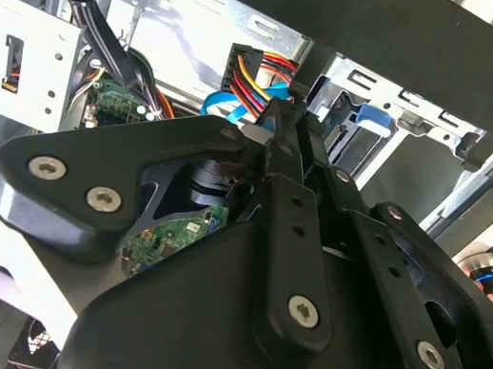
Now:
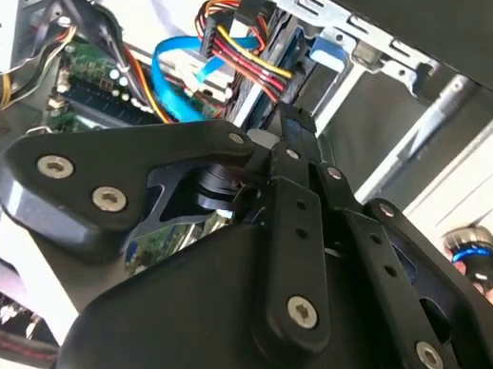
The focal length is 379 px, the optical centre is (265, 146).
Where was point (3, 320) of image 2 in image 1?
[31, 352]
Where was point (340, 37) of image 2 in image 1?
[387, 105]
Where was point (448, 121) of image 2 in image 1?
[492, 184]
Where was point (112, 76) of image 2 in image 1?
[139, 111]
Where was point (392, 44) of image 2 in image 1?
[441, 115]
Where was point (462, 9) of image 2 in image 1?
out of view
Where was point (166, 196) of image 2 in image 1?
on the gripper
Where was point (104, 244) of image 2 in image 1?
on the gripper
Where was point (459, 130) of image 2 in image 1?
out of view
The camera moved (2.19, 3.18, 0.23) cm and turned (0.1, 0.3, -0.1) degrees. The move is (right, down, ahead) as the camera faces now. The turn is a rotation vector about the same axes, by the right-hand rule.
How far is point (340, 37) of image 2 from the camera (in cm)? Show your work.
Same point in image 1: (387, 105)
Lens distortion: small
Without the rotation = (387, 105) rotated by (-0.1, -0.3, 0.1) degrees = (385, 106)
Parallax in y = 106 - 37 = 69 px
Pixels from centre = 106 - 146 = -40 px
Depth = (focal length * move down - pixels from centre * move ahead) / parallax = (379 * 3.18 - (-40) * 0.23) / 69 = (1205.22 - (-9.2)) / 69 = 1214.42 / 69 = 17.6 cm
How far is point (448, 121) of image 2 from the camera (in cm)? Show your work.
Same point in image 1: (492, 184)
Lens distortion: small
Without the rotation = (492, 184) rotated by (-0.1, -0.3, 0.1) degrees = (489, 185)
Parallax in y = 185 - 121 = 64 px
Pixels from centre = 185 - 146 = 39 px
Depth = (focal length * move down - pixels from centre * move ahead) / parallax = (379 * 3.18 - 39 * 0.23) / 64 = (1205.22 - 8.97) / 64 = 1196.25 / 64 = 18.7 cm
